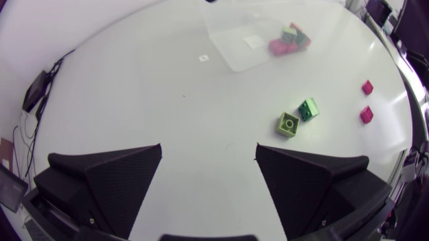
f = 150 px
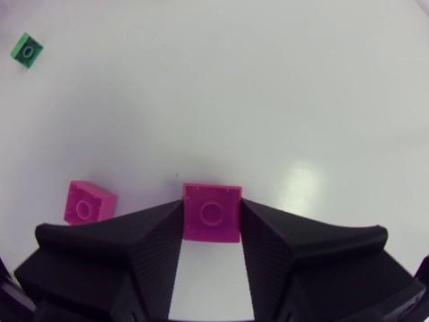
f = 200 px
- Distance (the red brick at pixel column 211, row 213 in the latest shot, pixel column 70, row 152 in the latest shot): 0.128 metres
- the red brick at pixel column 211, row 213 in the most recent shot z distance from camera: 0.102 metres
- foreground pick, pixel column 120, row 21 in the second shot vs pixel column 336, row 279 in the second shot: Pixel column 336, row 279 in the second shot
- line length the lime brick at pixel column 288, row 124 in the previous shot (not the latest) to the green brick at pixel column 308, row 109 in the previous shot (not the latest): 0.045 metres
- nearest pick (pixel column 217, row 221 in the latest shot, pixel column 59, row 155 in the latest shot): Pixel column 217, row 221 in the latest shot
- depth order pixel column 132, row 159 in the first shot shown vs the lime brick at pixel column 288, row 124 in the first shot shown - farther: The lime brick at pixel column 288, row 124 in the first shot shown
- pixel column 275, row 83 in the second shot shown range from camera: 0.146 metres
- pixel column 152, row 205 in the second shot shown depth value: 0.139 metres
